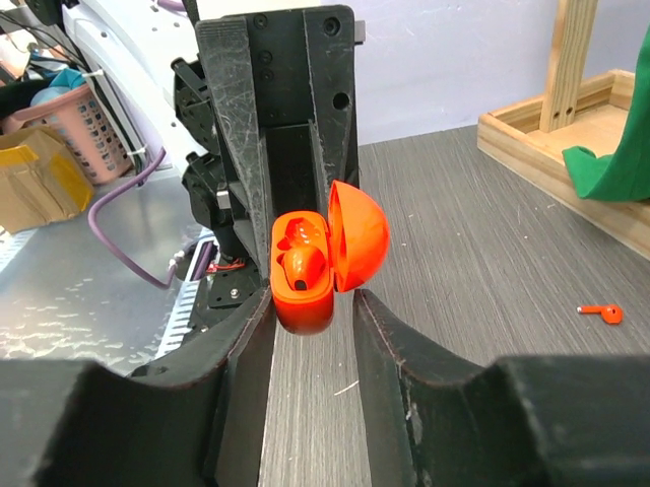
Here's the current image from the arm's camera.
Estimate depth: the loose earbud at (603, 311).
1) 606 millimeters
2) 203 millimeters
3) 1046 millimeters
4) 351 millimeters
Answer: 4) 351 millimeters
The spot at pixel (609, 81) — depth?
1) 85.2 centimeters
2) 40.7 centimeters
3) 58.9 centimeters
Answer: 3) 58.9 centimeters
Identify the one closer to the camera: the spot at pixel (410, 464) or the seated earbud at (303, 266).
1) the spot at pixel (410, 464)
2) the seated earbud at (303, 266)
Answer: 1) the spot at pixel (410, 464)
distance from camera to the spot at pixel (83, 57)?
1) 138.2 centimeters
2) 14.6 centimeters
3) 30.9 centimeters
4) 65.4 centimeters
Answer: 4) 65.4 centimeters
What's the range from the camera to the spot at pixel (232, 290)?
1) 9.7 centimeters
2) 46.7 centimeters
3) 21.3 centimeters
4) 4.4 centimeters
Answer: 2) 46.7 centimeters
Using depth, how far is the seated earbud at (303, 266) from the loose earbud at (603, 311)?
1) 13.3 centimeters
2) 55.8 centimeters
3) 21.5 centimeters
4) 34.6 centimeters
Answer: 4) 34.6 centimeters
